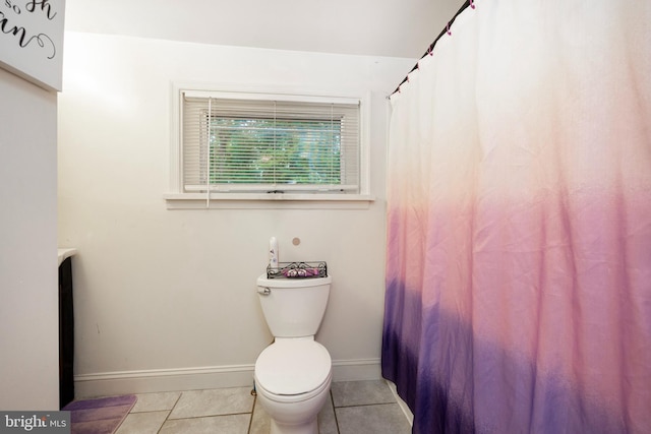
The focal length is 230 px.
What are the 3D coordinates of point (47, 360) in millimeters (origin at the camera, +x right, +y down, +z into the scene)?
(-872, 450, 731)

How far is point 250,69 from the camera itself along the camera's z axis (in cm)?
145

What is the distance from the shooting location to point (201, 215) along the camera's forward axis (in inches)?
56.3

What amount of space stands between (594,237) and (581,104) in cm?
27

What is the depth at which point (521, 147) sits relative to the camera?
59 centimetres

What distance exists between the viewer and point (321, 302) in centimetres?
134

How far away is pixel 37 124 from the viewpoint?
0.70 m

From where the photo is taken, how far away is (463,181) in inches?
31.4

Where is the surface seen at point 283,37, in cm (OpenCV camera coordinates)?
(-25, -106, 137)

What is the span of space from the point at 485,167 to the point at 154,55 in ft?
5.99

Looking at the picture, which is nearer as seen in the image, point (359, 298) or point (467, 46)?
point (467, 46)

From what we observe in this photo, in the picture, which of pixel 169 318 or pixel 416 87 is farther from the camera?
pixel 169 318

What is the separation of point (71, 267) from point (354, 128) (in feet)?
6.17

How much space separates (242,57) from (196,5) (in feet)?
1.04

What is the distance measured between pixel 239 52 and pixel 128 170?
38.4 inches

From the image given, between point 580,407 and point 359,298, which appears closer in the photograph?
point 580,407

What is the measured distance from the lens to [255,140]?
1.47 meters

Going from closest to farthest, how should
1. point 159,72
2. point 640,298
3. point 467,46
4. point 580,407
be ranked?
point 640,298
point 580,407
point 467,46
point 159,72

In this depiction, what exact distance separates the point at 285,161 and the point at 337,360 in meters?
1.34

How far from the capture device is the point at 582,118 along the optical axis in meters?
0.48

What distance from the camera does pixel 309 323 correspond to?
1.30 m

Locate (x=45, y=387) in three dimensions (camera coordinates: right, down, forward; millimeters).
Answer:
(-876, 534, 729)

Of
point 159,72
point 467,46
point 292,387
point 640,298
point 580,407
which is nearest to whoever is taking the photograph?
point 640,298
